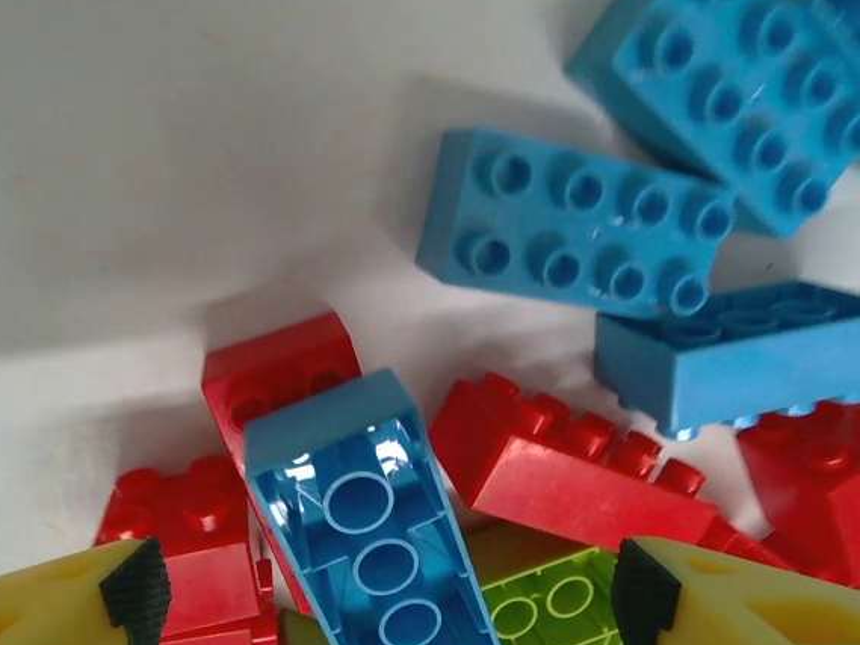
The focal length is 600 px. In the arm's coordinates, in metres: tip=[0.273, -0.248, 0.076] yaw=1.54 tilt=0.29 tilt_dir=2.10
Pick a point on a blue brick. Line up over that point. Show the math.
Blue brick: pixel (377, 567)
Where the gripper would land: (365, 514)
Gap right in the image ≈ 0.002 m
Gap up in the image ≈ -0.015 m
Image right, in the arm's axes = (cos(yaw), sin(yaw)) = (cos(1.54), sin(1.54)) = (0.031, 1.000)
Image up, in the arm's axes = (-sin(yaw), cos(yaw)) = (-1.000, 0.031)
Move = gap right × image right + gap up × image up = 0.002 × (0.031, 1.000) + (-0.015) × (-1.000, 0.031) = (0.015, 0.002) m
New position = tip + move = (0.273, -0.248) + (0.015, 0.002) = (0.288, -0.246) m
Length of the move = √(0.015² + 0.002²) = 0.015 m
Lined up to begin with (within 0.02 m)? 0.015 < 0.02, so yes
